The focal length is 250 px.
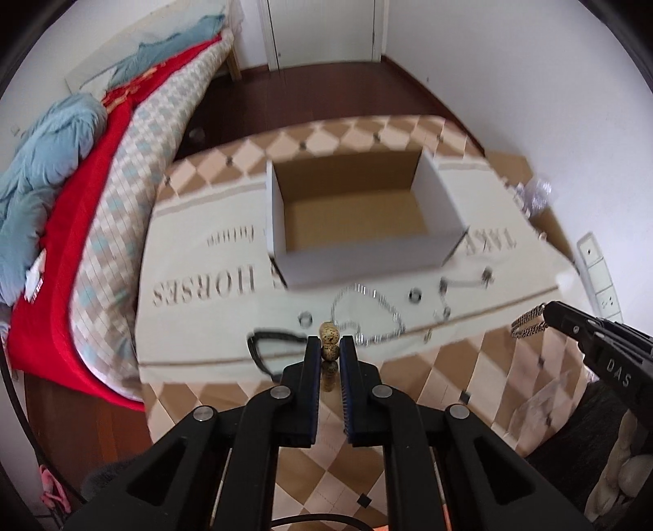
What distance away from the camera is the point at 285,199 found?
0.981ft

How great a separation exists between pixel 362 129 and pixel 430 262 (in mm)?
269

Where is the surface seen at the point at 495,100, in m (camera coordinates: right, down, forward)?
(0.722, -0.762, 0.694)

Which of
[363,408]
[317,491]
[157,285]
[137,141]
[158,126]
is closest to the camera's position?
[363,408]

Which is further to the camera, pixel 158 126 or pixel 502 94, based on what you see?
pixel 502 94

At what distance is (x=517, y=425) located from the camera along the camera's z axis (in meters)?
0.187

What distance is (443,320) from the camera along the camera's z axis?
0.798ft

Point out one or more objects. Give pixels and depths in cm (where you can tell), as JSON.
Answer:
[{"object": "silver chain necklace", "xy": [367, 311]}, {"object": "cloth-covered table", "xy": [204, 261], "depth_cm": 28.2}, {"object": "tan beaded bracelet", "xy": [329, 335]}, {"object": "door", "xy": [322, 29]}, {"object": "black bracelet", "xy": [265, 347]}, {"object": "open white cardboard box", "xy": [355, 261], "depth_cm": 22.9}]

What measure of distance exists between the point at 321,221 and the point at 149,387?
0.963 ft

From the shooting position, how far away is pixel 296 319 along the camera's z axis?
250 millimetres

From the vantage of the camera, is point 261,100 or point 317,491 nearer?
point 317,491

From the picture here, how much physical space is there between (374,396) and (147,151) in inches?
24.71

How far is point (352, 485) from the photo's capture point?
0.591 feet

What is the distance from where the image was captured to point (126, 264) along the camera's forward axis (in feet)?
1.051

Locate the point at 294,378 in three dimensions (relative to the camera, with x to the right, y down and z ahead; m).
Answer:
(-0.012, 0.036, 0.083)

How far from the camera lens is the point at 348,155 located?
0.835 ft

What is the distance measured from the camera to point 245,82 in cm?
143.3

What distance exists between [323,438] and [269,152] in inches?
15.41
